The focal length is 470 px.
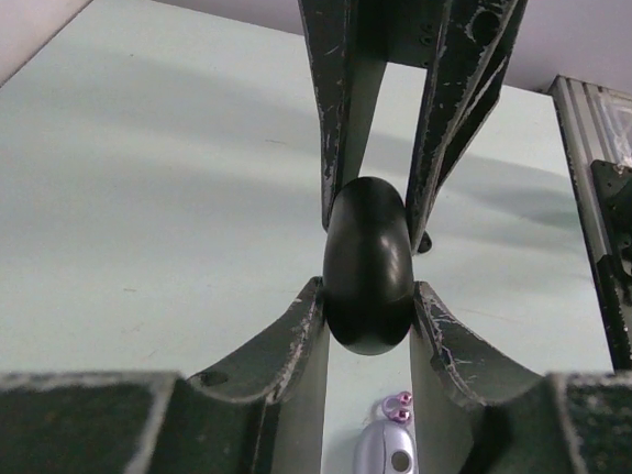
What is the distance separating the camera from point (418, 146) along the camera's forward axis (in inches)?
5.89

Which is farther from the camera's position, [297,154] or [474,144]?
[474,144]

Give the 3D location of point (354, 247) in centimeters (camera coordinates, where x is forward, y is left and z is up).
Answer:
(12.5, -1.1, -0.3)

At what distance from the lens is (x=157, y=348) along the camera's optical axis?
0.414m

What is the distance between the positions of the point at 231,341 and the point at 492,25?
354 millimetres

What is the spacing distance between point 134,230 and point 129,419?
47.6 centimetres

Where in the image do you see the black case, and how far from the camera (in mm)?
[368,263], 121 mm

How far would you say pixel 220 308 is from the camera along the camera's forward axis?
440mm

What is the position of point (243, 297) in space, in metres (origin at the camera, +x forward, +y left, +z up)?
(0.449, 0.065, -0.055)

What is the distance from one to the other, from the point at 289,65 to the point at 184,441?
687mm

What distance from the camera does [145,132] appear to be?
566mm

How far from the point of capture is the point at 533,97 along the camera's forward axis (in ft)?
2.313

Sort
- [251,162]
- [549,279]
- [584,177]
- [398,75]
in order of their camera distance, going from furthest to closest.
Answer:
1. [398,75]
2. [584,177]
3. [251,162]
4. [549,279]

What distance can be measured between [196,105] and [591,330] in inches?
20.71

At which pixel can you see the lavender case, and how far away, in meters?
(390, 461), 0.346 meters

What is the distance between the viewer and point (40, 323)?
41.8 cm

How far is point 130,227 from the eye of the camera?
485 millimetres

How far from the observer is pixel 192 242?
480mm
